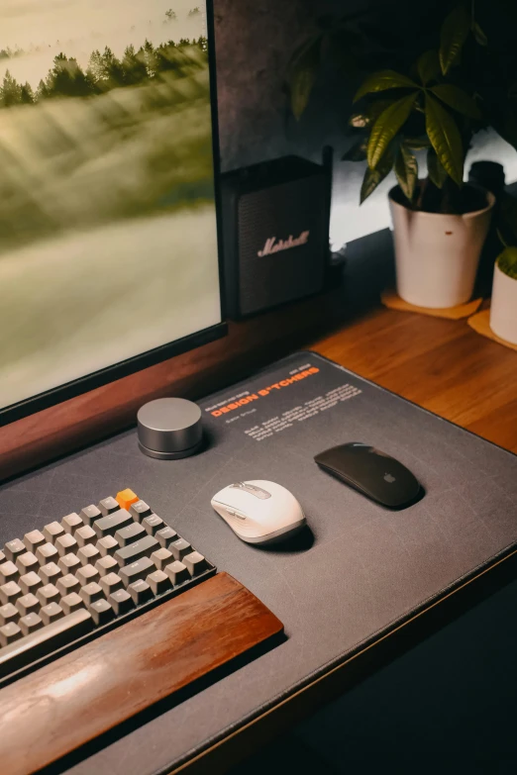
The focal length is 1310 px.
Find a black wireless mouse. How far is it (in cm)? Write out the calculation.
Location: (371, 473)
Edges: (320, 452), (420, 495)
Size in pixels = √((420 - 320)² + (495 - 452)²) = 109 px
Physical size ≈ 10.4 cm
Depth = focal length × physical size / size in pixels = 1310 × 10.4 / 109 = 125.0 cm
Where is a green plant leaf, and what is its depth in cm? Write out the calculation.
Location: (445, 139)
Edges: (428, 93), (461, 185)
Size in pixels = √((461 - 428)² + (185 - 93)²) = 98 px
Physical size ≈ 10.4 cm
Depth = focal length × physical size / size in pixels = 1310 × 10.4 / 98 = 139.0 cm
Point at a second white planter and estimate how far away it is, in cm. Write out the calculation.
Location: (438, 253)
Edges: (421, 306), (486, 192)
Size in pixels = √((486 - 421)² + (306 - 192)²) = 131 px
Physical size ≈ 15.6 cm
Depth = focal length × physical size / size in pixels = 1310 × 15.6 / 131 = 156.0 cm
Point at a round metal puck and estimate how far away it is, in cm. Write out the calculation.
Location: (169, 429)
Edges: (138, 430), (202, 428)
Size in pixels = √((202 - 138)² + (430 - 428)²) = 64 px
Physical size ≈ 6.4 cm
Depth = focal length × physical size / size in pixels = 1310 × 6.4 / 64 = 131.0 cm
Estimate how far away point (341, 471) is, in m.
1.260
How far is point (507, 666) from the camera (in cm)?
168.3
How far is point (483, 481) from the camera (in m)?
1.267
